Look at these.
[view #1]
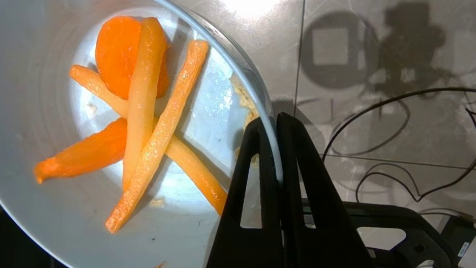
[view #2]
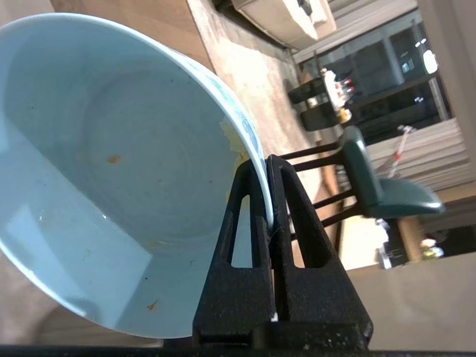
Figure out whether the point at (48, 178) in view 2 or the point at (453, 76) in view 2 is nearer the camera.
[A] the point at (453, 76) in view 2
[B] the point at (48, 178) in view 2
B
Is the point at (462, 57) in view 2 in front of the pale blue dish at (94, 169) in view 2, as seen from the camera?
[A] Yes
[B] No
B
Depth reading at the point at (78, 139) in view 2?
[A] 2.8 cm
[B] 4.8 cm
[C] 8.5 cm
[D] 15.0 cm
D
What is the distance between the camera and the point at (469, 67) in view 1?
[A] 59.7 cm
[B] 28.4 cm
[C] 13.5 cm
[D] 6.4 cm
A
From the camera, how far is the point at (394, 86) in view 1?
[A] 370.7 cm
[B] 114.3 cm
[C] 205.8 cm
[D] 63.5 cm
D
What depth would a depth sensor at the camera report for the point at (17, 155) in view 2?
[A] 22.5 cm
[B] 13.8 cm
B
